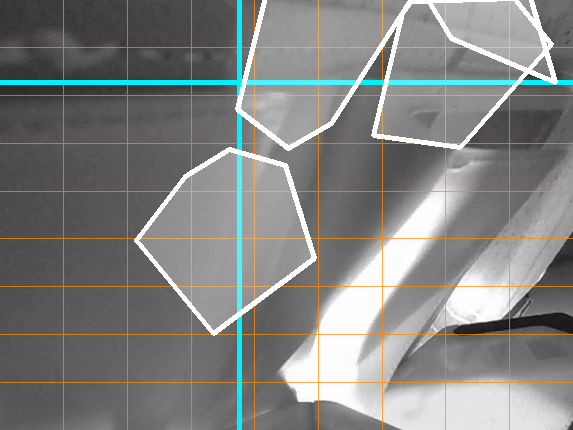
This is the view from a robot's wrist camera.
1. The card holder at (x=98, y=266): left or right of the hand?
Left.
